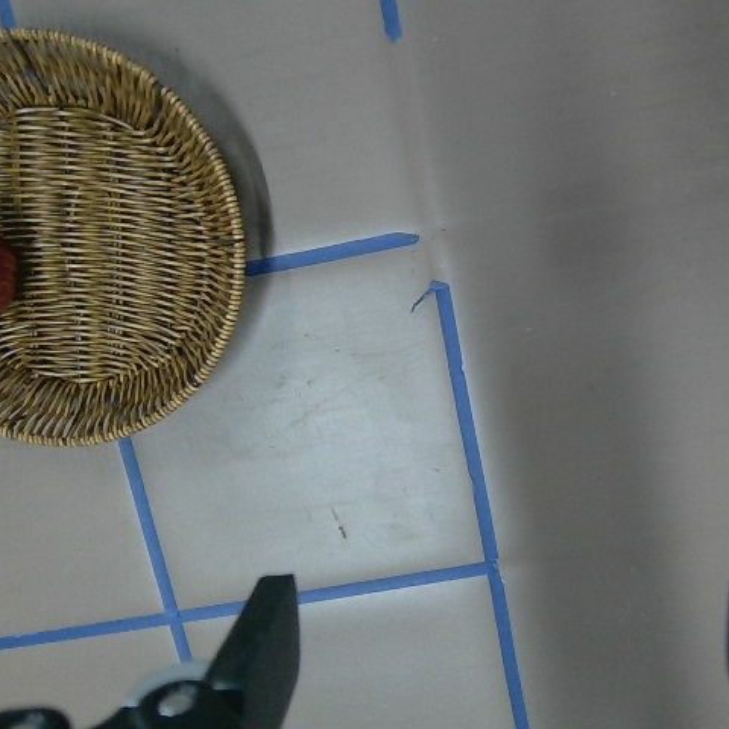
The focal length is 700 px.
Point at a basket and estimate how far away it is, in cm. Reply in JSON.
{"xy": [117, 289], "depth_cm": 45.7}
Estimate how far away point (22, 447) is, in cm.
48.3
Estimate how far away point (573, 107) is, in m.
0.436
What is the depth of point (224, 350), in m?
0.468
